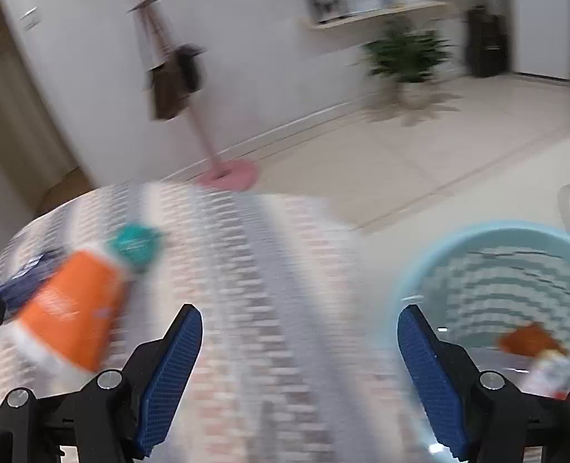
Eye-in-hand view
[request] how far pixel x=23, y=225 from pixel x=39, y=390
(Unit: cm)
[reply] 235.8 cm
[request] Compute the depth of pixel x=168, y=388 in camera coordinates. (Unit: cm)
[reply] 8.2 cm
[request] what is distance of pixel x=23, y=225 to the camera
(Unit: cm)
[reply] 187.3 cm
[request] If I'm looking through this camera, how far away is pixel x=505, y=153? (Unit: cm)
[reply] 133.1 cm
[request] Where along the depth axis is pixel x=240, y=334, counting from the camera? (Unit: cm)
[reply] 21.5 cm
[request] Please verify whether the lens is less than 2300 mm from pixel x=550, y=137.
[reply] yes
